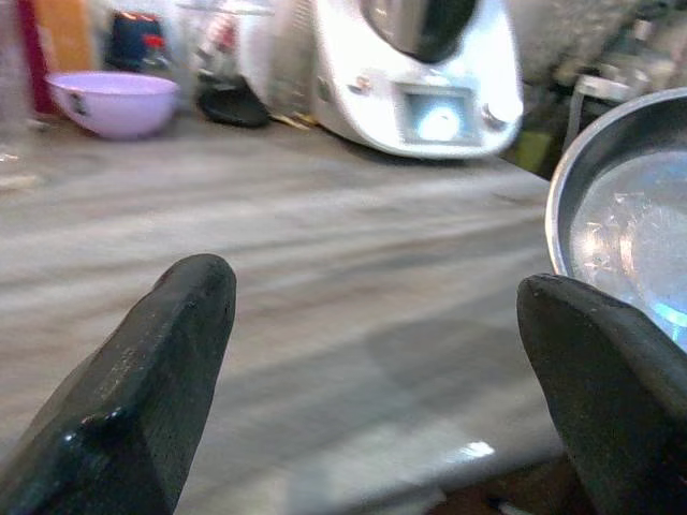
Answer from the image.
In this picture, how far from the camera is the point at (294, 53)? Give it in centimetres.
Roughly 65.6 cm.

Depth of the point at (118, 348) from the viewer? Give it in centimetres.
Roughly 6.4 cm.

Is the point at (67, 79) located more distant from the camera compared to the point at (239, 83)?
No.

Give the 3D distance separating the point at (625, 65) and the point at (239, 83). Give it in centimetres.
Roughly 68.8 cm.

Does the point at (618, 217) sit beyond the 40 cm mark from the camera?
No.

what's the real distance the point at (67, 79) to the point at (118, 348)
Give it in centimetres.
Roughly 58.1 cm.

